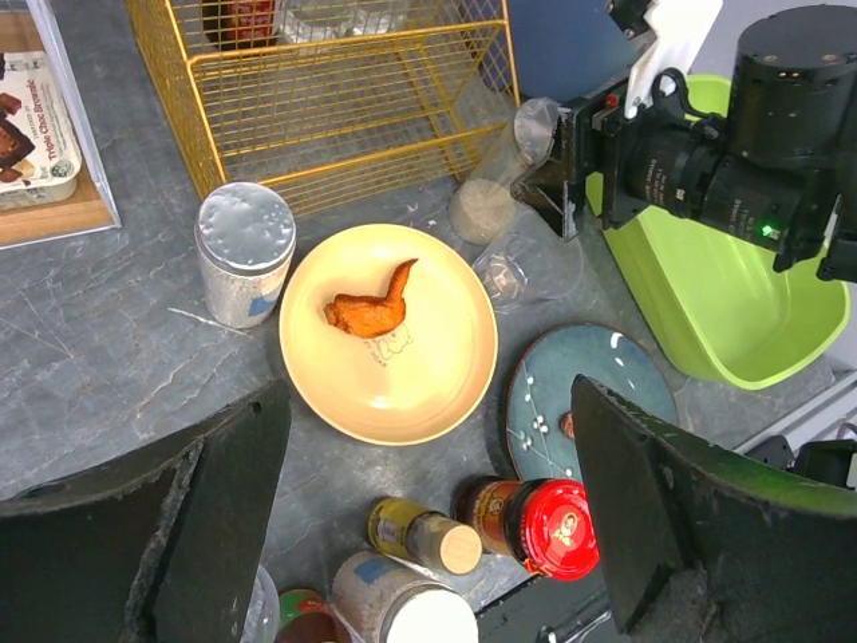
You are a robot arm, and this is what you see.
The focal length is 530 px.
Operator: Horizontally in the photo, is the path from the yellow plate at pixel (397, 389) to the jar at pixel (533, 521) to the right or to the left?
Robot: right
Operator: Image-space vertical direction needed to move the jar onto the yellow plate at pixel (397, 389): up or down?
Robot: up
Operator: Which way, left or right, should the jar be dragged across the image to reach the chicken wing?
Robot: left
Operator: Quick check: is the yellow plate at pixel (397, 389) more than 300 millimetres wide? Write 1 for yes and 0 for no.
Robot: 0
Operator: In the picture, does the path from the chicken wing to the jar go down or up?
Robot: down
